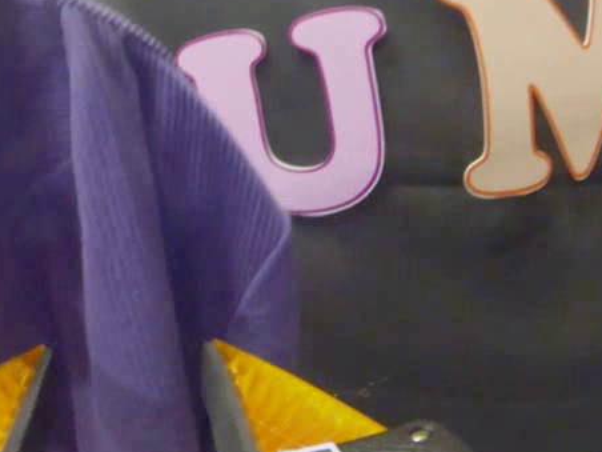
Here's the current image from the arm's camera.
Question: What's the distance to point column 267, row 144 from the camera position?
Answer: 56.0 centimeters

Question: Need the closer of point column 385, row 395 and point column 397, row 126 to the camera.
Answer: point column 397, row 126

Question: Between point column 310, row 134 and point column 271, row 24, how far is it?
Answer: 17.0 centimeters

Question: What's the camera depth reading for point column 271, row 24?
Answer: 50.3 centimeters

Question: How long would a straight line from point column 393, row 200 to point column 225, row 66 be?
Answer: 30.1 centimeters

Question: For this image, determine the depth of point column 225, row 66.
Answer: 54.2 centimeters

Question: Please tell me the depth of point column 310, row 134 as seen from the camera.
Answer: 53.5 centimeters

